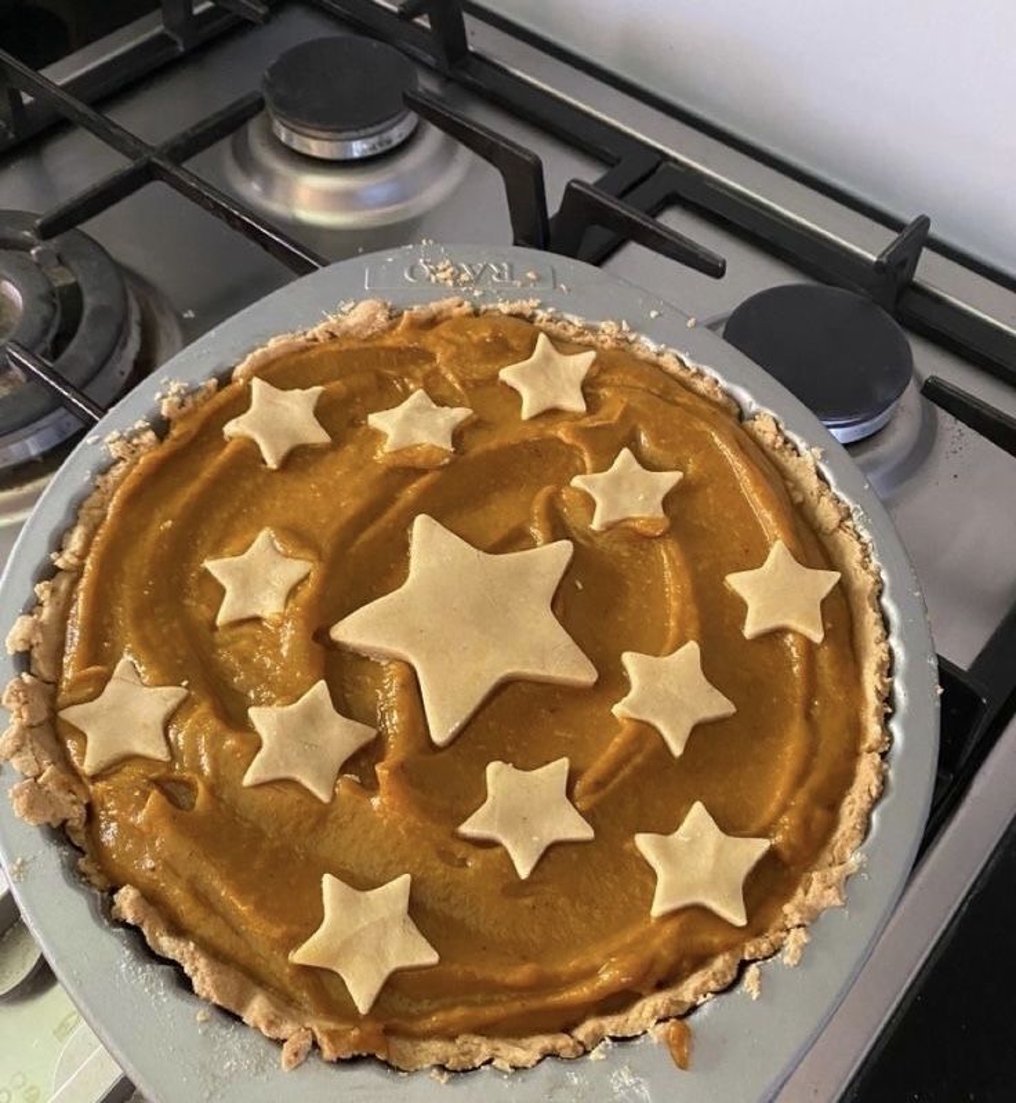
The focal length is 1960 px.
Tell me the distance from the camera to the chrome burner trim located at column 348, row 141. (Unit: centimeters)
Approx. 81.0cm.
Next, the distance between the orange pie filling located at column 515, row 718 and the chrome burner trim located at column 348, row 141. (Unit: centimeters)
Approx. 28.4cm.
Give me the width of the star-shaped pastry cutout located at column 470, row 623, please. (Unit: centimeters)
Approx. 7.7cm.
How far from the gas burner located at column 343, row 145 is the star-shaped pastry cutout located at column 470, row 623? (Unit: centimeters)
Approx. 25.2cm.
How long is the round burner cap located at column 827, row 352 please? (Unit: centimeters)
Approx. 6.9cm.
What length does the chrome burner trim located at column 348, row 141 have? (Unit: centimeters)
Approx. 5.4cm.
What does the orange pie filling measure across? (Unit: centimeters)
Approx. 24.2cm.
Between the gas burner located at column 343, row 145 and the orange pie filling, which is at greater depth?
The gas burner.
